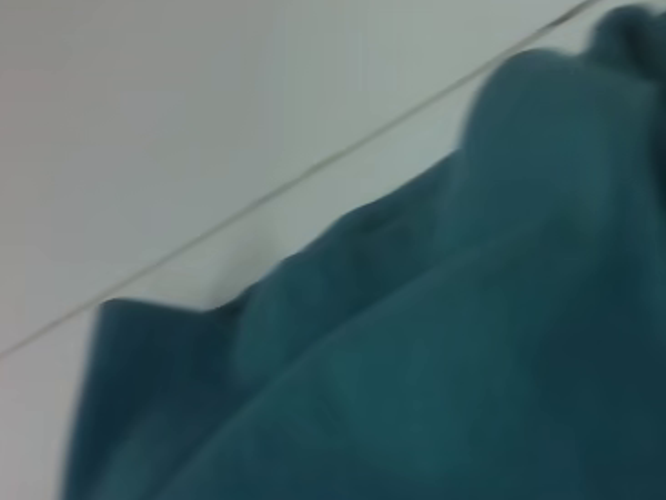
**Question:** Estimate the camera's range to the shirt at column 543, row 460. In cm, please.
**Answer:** approx. 24.5cm

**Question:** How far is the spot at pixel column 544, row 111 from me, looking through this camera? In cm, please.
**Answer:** approx. 27.8cm

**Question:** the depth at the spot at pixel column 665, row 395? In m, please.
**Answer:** approx. 0.231m

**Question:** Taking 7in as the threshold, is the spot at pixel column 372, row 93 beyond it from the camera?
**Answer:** yes

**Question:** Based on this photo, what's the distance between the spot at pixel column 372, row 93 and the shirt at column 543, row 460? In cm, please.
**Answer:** approx. 18.4cm

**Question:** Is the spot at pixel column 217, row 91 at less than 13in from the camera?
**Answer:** no

